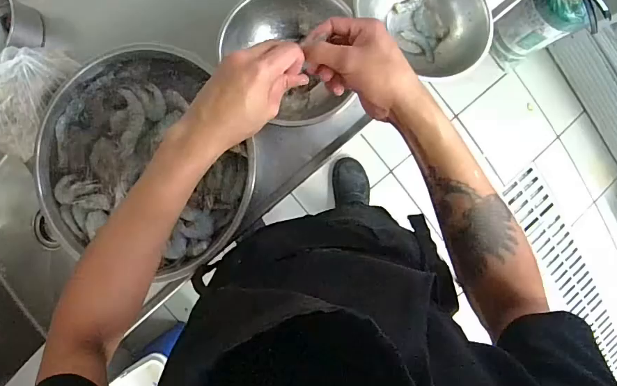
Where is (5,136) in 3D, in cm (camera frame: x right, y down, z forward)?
(-44.7, -9.7, 52.6)

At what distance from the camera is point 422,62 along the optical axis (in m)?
0.616

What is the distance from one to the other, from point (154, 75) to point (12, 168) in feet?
2.484

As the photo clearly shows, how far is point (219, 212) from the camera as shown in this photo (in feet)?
1.786

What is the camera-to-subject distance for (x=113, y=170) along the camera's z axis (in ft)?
1.760

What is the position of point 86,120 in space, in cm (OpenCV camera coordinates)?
(-29.6, -10.5, 52.4)

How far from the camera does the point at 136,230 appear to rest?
34.8cm

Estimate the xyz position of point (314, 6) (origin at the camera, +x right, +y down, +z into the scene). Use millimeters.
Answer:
(13, -267, 576)

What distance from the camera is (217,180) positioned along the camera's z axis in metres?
0.534

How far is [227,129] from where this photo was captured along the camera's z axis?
1.208ft

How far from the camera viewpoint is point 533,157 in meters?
1.427

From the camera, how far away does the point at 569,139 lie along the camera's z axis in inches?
56.09

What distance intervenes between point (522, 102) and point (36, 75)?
4.783ft

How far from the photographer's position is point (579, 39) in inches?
45.71
